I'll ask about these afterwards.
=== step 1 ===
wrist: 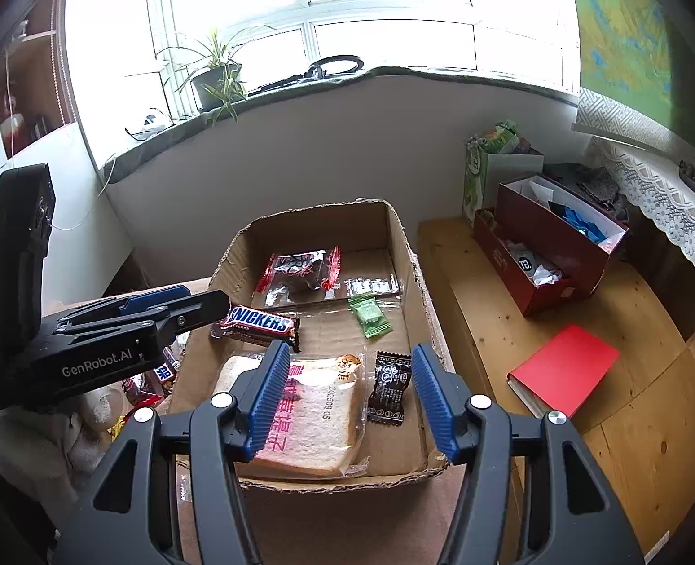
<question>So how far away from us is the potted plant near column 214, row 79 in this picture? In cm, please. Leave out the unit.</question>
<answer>50.7</answer>
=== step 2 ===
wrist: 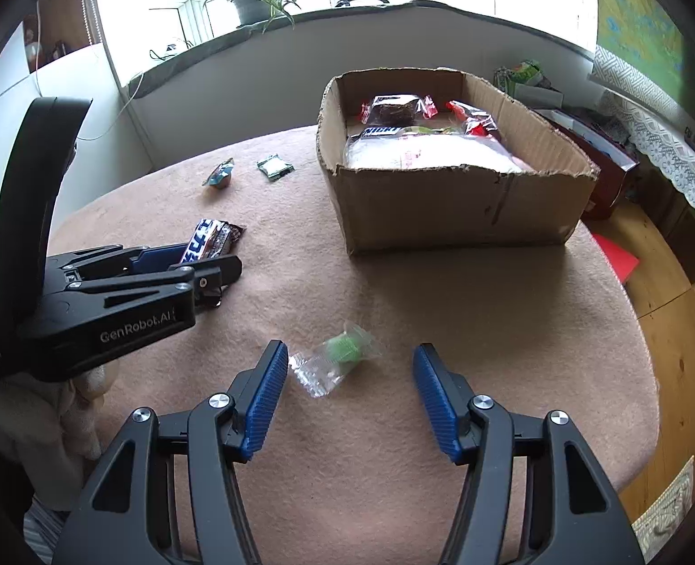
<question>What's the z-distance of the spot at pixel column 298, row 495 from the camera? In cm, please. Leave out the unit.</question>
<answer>9.2</answer>
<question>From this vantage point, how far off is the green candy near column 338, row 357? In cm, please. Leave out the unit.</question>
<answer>12.9</answer>
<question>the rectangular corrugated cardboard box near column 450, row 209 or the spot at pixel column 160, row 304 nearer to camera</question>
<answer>spot at pixel column 160, row 304</answer>
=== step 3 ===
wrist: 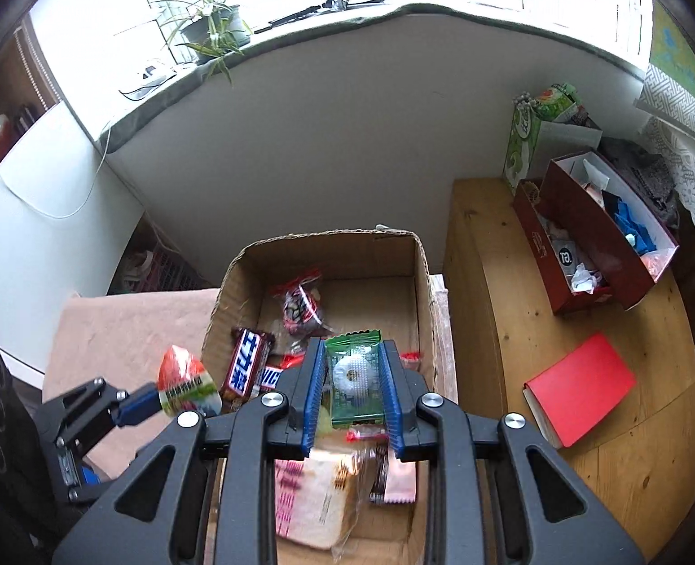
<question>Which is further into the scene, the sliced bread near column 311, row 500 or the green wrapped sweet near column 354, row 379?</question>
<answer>sliced bread</answer>
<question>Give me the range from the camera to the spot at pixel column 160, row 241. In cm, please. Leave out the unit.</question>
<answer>83.9</answer>
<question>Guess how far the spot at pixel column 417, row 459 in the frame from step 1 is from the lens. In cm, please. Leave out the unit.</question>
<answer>15.3</answer>
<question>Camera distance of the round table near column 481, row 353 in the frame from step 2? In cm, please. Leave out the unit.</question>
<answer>12.1</answer>
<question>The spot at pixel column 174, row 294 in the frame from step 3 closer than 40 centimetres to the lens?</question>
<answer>Yes.</answer>
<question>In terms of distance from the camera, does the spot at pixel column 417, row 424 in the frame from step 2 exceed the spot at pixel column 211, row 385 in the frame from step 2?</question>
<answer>No.</answer>
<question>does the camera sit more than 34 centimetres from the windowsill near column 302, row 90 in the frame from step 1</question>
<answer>Yes.</answer>
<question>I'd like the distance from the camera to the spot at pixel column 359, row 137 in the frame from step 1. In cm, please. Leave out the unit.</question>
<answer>61.9</answer>
